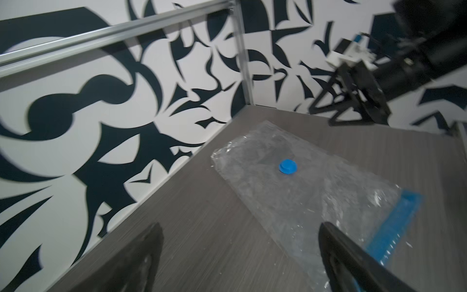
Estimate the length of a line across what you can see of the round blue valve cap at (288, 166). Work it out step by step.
Actual span ≈ 5.0 cm
Edges: (280, 163), (296, 170)
Apparent span = √((296 − 280)² + (170 − 163)²) = 17 px
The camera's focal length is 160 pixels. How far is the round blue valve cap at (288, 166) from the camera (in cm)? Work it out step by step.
Depth = focal length × actual span ÷ apparent span = 160 × 5.0 ÷ 17 = 47.1 cm
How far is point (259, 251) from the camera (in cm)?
34.6
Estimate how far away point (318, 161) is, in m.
0.490
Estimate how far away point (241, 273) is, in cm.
32.5
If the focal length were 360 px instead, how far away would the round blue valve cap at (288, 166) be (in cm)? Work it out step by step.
Depth = focal length × actual span ÷ apparent span = 360 × 5.0 ÷ 17 = 105.9 cm
